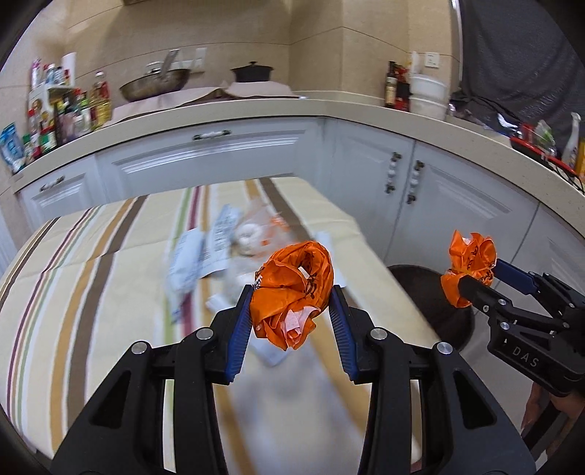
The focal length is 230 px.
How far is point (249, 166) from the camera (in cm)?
73.1
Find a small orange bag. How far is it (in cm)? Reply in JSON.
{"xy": [285, 304], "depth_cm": 10.0}
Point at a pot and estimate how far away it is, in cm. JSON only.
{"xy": [252, 73], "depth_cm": 75.6}
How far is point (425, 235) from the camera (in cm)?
51.7
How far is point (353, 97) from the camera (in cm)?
80.2
